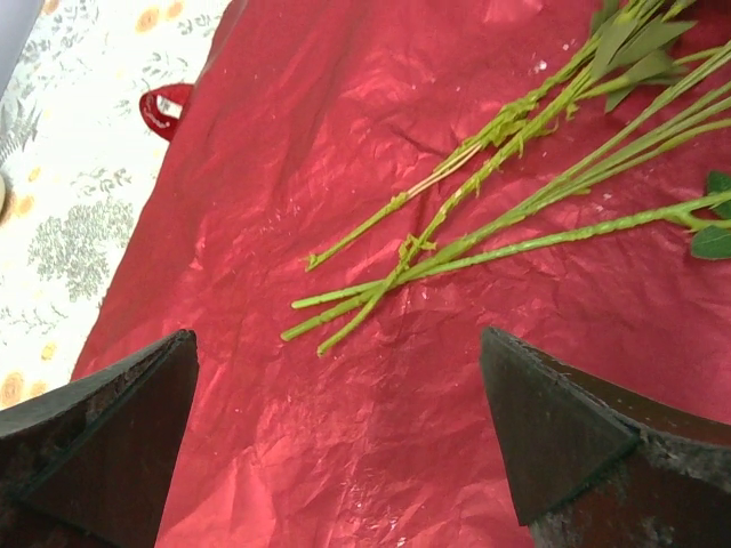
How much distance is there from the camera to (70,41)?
22.99 inches

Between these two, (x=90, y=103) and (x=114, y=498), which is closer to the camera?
(x=114, y=498)

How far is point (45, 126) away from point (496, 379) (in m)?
0.61

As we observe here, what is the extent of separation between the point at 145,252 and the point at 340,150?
0.631ft

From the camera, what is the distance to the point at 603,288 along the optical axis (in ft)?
0.86

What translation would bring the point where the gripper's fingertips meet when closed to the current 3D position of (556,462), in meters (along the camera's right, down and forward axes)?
(0.046, 0.017, -0.051)

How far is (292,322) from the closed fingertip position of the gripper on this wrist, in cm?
18.8

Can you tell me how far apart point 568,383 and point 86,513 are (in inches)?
3.61

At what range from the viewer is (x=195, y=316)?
367mm

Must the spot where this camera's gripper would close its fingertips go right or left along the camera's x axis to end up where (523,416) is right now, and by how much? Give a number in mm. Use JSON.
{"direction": "right", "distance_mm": 45}

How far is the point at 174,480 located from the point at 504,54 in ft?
1.18

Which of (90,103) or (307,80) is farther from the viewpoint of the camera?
(90,103)

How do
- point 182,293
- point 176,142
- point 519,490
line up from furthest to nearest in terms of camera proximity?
point 176,142
point 182,293
point 519,490

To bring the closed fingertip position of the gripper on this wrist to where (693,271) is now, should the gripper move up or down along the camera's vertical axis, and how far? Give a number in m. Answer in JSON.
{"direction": "up", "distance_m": 0.021}

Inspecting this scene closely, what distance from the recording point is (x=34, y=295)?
462 millimetres

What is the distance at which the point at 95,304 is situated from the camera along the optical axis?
1.382ft

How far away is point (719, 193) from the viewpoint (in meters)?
0.24

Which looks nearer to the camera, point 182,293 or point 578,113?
point 578,113

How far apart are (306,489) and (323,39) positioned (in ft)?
1.05

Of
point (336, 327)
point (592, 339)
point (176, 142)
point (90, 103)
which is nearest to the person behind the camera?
point (592, 339)

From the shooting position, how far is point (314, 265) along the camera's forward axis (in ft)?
1.10

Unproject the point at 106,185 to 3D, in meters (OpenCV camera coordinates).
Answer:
(-0.251, -0.086, 0.466)

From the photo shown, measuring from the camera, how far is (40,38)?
62.0 cm

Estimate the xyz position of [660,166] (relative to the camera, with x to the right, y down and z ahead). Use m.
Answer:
(0.156, -0.057, 0.268)

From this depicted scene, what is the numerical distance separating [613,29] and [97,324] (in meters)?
0.42

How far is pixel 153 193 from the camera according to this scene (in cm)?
43.2

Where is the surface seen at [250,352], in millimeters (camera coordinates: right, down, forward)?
(-80, 54, 338)
